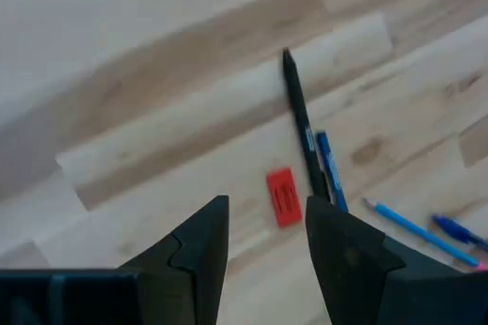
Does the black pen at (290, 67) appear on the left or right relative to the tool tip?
I'd say right.

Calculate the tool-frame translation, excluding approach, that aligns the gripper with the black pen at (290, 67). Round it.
Aligning the claw with the black pen at (290, 67) in the gripper frame takes 2 centimeters right and 4 centimeters up.

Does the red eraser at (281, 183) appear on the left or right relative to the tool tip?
I'd say right.

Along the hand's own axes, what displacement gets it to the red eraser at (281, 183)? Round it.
Move the gripper 2 centimeters right, 5 centimeters down and 13 centimeters forward.

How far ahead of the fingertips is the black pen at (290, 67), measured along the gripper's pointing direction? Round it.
Around 15 centimeters to go.

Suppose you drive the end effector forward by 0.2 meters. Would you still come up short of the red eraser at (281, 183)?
No

